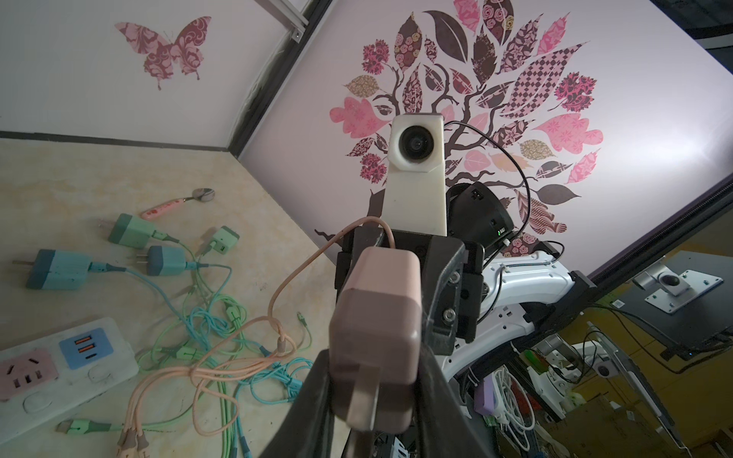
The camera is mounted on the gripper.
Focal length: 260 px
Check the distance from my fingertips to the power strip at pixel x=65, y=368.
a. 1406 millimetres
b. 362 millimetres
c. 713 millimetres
b. 362 millimetres
